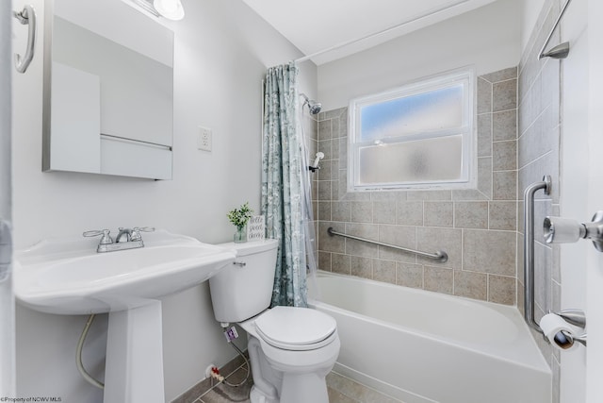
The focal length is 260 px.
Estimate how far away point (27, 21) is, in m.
0.718
